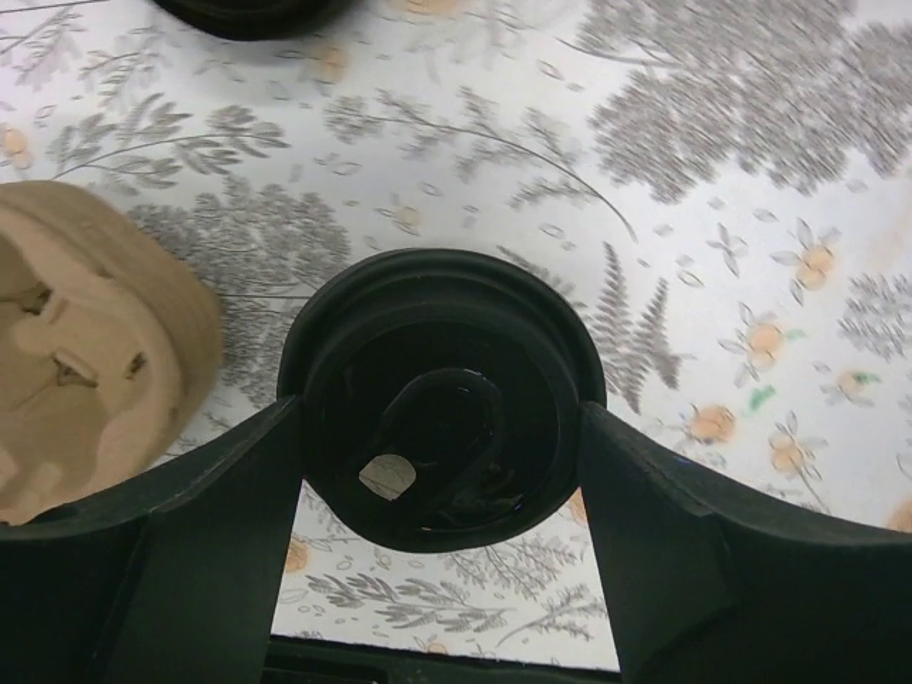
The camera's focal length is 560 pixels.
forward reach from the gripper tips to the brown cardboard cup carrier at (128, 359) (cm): 6
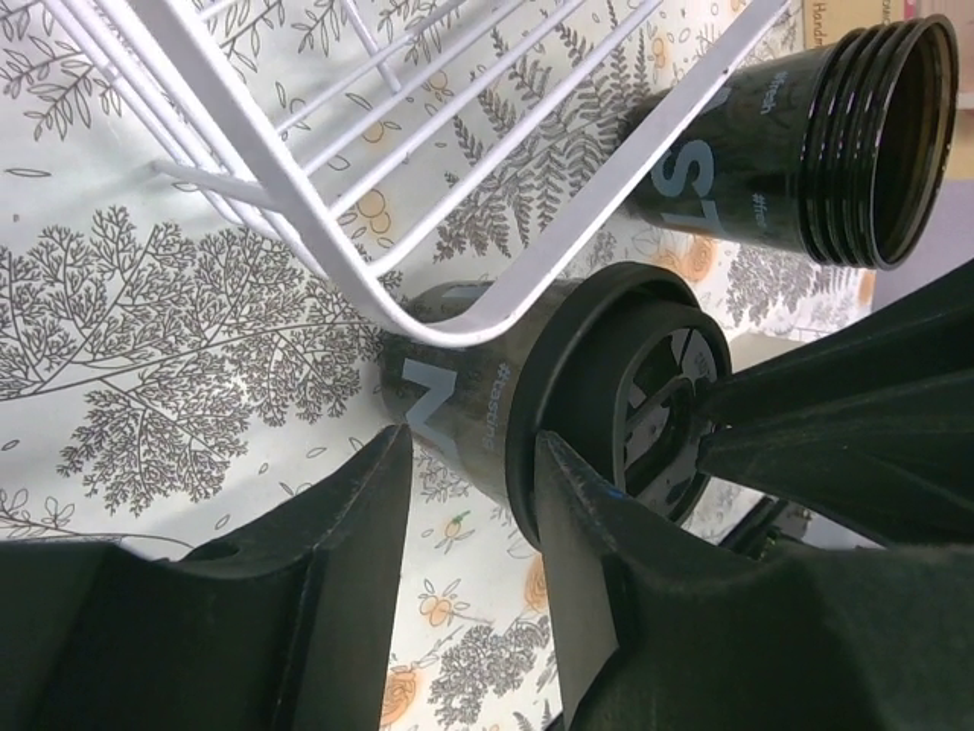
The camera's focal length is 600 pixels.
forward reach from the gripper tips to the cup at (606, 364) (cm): 1
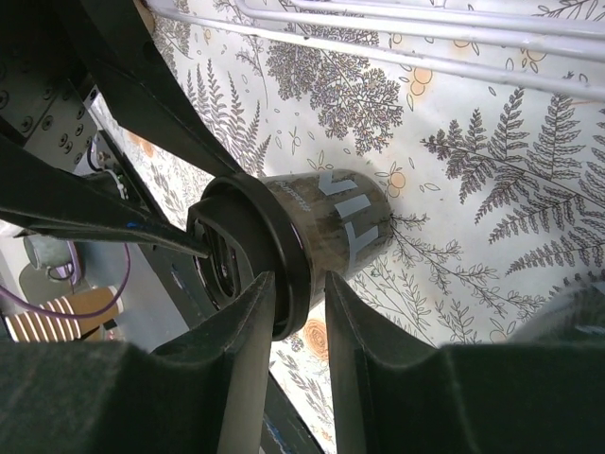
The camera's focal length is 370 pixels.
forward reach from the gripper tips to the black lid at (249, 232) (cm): 2
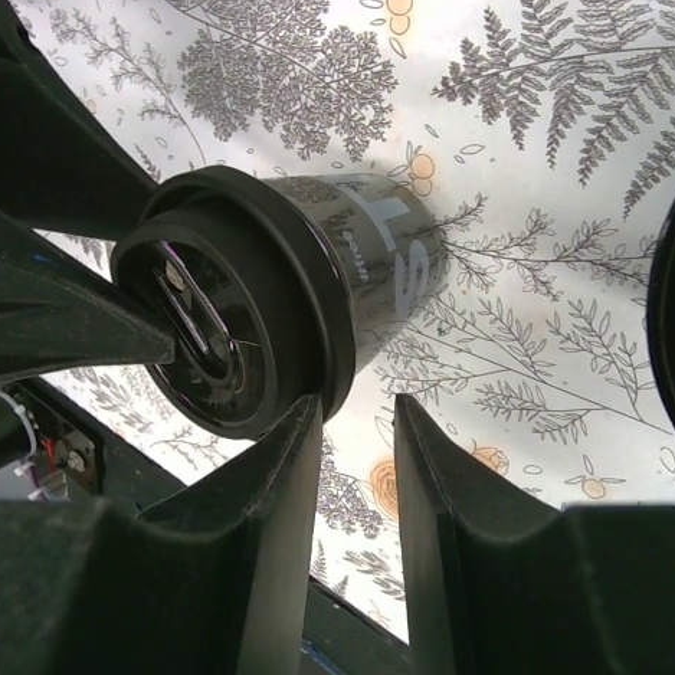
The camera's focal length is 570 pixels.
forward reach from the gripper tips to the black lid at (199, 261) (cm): 3
